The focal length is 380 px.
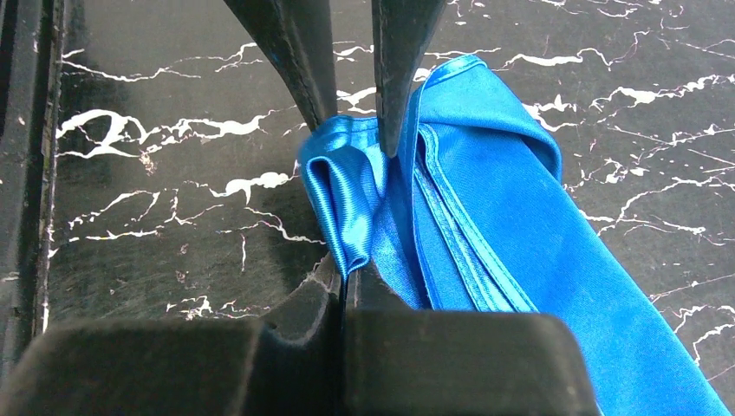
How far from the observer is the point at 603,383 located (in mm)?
152

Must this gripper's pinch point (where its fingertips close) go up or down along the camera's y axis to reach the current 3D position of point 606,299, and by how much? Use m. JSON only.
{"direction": "down", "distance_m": 0.021}

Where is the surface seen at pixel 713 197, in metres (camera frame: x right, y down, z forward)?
(0.214, -0.009, 0.230)

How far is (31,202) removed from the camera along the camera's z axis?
6.17 inches

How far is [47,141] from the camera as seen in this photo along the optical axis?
168 mm

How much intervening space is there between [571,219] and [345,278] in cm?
12.7

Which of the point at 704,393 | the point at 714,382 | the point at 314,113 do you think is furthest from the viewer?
the point at 714,382

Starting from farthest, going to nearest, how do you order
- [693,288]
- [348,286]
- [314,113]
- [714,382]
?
1. [693,288]
2. [714,382]
3. [314,113]
4. [348,286]

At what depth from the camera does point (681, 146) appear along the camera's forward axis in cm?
24.4

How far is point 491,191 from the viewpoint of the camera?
7.19 inches

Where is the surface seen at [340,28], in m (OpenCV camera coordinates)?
(-0.017, -0.113, 0.230)

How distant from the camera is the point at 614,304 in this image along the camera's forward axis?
16.4 cm

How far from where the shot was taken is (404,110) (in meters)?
0.12

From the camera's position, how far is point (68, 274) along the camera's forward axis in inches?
5.72

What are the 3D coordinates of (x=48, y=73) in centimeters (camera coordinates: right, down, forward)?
(-15.6, -6.8, 18.1)

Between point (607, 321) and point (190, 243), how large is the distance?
7.17 inches

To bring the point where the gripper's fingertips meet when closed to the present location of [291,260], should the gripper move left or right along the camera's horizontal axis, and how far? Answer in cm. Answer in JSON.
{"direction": "left", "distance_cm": 2.6}

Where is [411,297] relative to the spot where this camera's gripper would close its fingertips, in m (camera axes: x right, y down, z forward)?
(0.025, 0.017, 0.003)

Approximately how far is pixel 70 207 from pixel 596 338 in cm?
22.9

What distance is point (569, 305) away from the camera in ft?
0.53

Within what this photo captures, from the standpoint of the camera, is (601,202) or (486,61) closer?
(601,202)

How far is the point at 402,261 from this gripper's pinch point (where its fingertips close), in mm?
24

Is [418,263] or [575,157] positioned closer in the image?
[418,263]

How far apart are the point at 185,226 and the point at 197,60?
97 mm

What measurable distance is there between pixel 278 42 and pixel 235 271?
9.5 cm

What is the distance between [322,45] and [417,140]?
63mm
